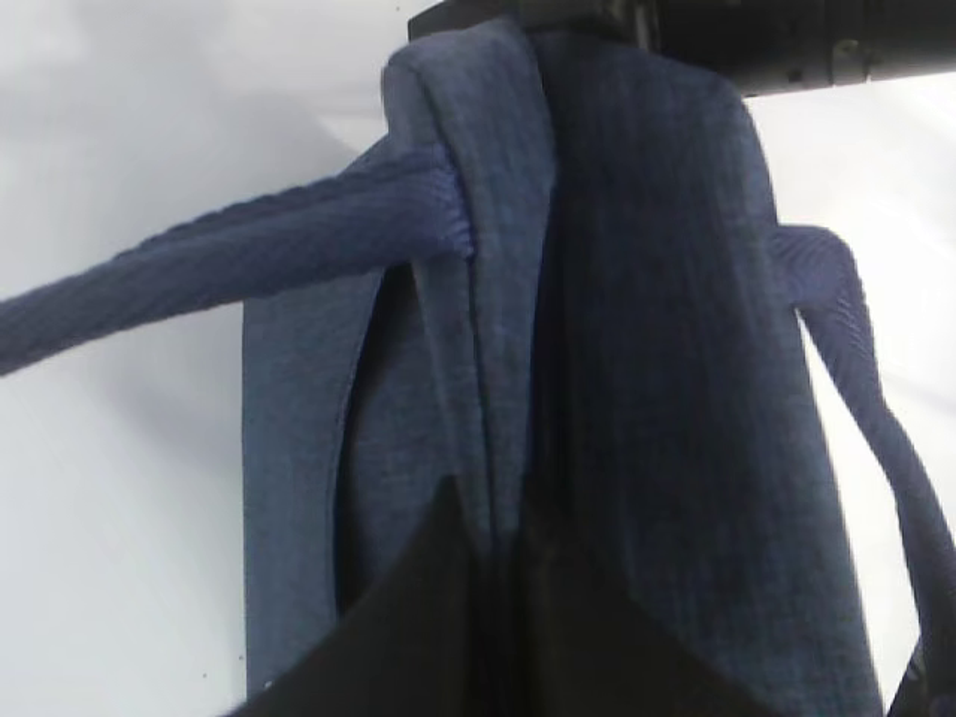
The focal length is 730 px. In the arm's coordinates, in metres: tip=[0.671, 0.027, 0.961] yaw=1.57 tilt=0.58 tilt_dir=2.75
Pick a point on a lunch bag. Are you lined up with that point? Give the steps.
Lunch bag: pixel (596, 372)
Spot straight below the gripper: (375, 486)
Offset right in the image ≈ 0.014 m
Offset up in the image ≈ 0.025 m
Image right, in the arm's axes = (cos(yaw), sin(yaw)) = (cos(1.57), sin(1.57)) = (0.001, 1.000)
Image up, in the arm's axes = (-sin(yaw), cos(yaw)) = (-1.000, 0.001)
Move = offset right * image right + offset up * image up = 0.014 * (0.001, 1.000) + 0.025 * (-1.000, 0.001) = (-0.025, 0.014) m
New position = tip + move = (0.671, 0.027) + (-0.025, 0.014) = (0.646, 0.041) m
Distance to move = sqrt((-0.025)^2 + 0.014^2) = 0.029 m
Lined up (within 0.02 m)? 0.029 >= 0.02, so no
